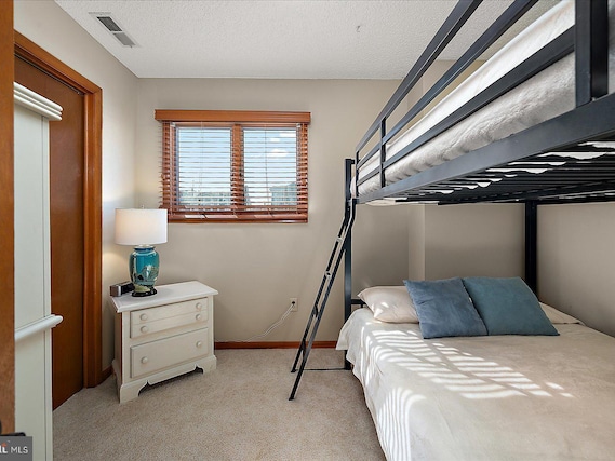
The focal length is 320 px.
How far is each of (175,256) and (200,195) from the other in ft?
2.04

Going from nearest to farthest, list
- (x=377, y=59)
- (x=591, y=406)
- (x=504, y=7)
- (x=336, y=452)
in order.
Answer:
(x=591, y=406) < (x=336, y=452) < (x=504, y=7) < (x=377, y=59)

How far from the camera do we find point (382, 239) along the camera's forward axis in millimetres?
3131

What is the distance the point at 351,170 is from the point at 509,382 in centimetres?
193

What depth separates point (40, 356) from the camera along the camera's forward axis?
34.2 inches

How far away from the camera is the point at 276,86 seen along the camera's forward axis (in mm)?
3047

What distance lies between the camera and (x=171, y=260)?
303 centimetres

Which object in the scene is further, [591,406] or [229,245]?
[229,245]

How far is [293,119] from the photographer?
118 inches

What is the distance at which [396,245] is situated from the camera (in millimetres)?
3142

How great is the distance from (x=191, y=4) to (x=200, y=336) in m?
2.32

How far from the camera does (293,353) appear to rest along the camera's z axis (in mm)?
2958

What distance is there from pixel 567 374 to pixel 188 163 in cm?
304

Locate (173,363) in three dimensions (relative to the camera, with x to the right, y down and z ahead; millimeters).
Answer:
(-1006, 996, 2398)

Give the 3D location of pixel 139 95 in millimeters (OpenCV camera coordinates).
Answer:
(-1568, -1262, 2986)

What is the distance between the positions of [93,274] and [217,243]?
1023mm

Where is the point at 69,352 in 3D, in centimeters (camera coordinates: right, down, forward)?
(-167, 86, 223)

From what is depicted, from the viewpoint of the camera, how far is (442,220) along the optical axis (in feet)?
9.14

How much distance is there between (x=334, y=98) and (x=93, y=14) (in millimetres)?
1932

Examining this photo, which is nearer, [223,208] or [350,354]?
[350,354]

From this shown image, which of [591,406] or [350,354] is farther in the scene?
[350,354]

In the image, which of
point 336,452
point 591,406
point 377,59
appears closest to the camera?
point 591,406

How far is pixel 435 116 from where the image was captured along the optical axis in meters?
1.06
